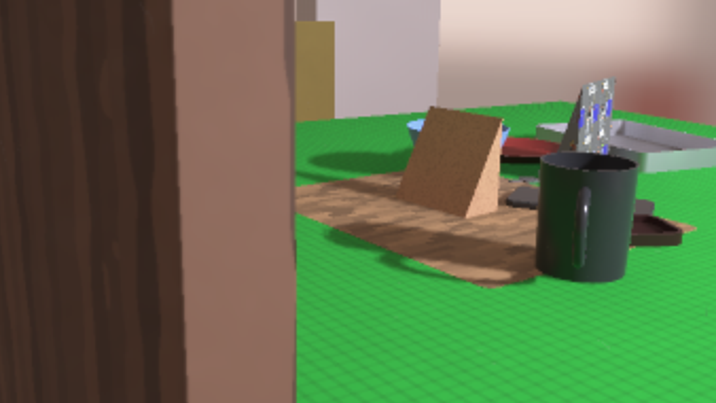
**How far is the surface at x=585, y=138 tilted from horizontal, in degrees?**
90 degrees

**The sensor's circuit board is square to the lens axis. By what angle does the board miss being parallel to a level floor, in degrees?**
76 degrees

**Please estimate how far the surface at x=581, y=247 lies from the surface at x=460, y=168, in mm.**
276 mm

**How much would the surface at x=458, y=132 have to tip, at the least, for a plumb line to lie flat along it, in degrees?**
27 degrees

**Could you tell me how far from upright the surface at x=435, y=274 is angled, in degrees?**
90 degrees

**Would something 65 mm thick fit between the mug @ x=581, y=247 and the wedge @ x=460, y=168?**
yes

